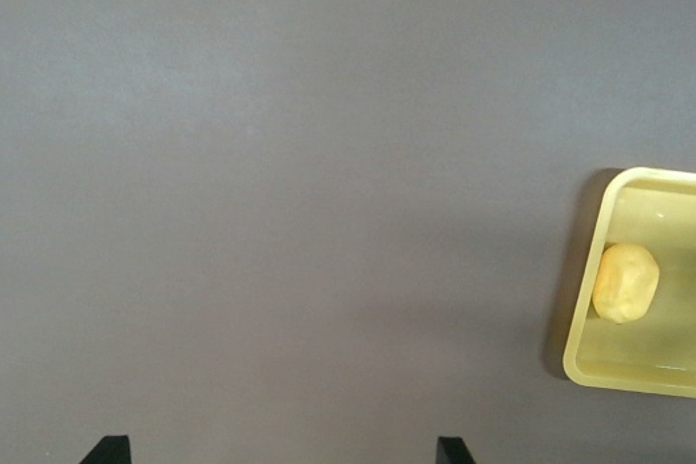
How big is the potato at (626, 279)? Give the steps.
True size ≈ 8.9 cm
Edges: (617, 323), (634, 245)
Size in pixels = sqrt((634 - 617)^2 + (323 - 245)^2) = 80 px
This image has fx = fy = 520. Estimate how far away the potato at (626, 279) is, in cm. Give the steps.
Distance = focal length * true size / size in pixels = 520 * 8.9 / 80 = 57.9 cm
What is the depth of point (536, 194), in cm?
58.7
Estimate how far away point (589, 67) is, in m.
0.552
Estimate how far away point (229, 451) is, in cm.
67.6
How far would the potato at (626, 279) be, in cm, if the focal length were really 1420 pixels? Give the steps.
Distance = focal length * true size / size in pixels = 1420 * 8.9 / 80 = 158.0 cm
